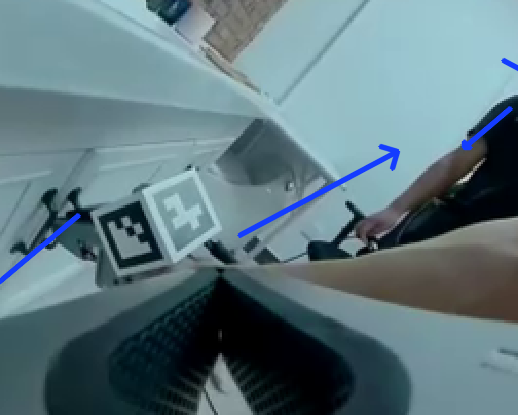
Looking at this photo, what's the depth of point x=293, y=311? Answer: In camera coordinates, point x=293, y=311 has a depth of 8.7 cm.
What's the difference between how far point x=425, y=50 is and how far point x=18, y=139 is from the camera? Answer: Point x=425, y=50 sits deeper in the scene than point x=18, y=139, by 125.9 cm.
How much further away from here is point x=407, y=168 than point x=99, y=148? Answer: Depth-wise, point x=407, y=168 exceeds point x=99, y=148 by 134.0 cm.
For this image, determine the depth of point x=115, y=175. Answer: Point x=115, y=175 is at a depth of 37.7 cm.
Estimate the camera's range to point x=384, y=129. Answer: The camera is separated from point x=384, y=129 by 158.9 cm.
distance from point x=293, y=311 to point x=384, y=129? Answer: The distance from point x=293, y=311 to point x=384, y=129 is 171.4 cm.
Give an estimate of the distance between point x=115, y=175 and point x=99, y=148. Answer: Measured point to point, point x=115, y=175 and point x=99, y=148 are 9.6 cm apart.
